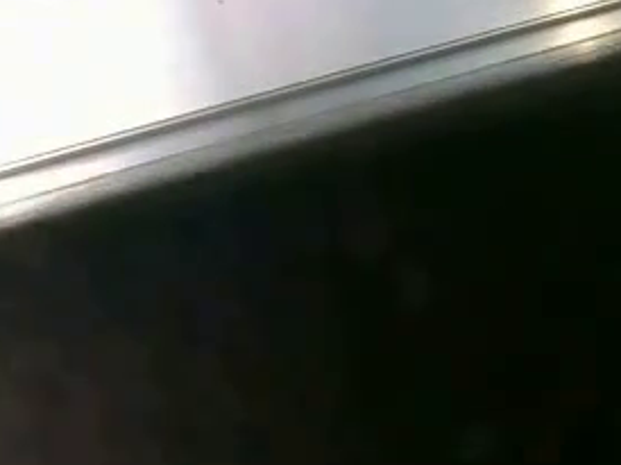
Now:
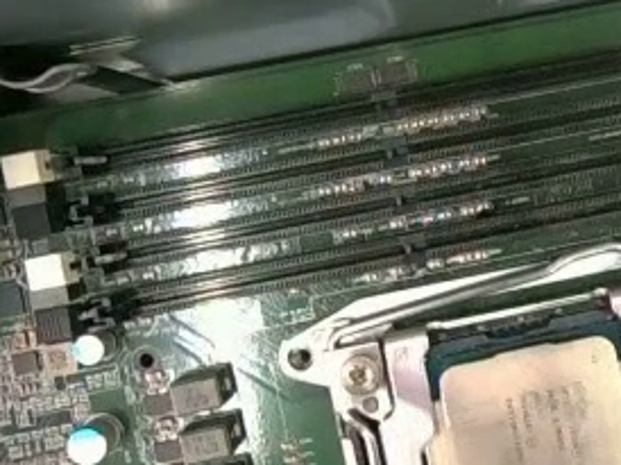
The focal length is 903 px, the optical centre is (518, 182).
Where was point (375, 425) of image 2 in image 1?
out of view
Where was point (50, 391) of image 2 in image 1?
out of view
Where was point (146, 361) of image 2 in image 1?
out of view
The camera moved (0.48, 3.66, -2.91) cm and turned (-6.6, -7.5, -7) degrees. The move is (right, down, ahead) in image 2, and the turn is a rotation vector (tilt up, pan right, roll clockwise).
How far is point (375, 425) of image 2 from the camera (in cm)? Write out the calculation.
In image 1: out of view, so can't triangulate
Depth by eye ~ 19.1 cm
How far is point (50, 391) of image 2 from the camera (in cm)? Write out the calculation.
In image 1: out of view, so can't triangulate
Depth by eye ~ 18.9 cm
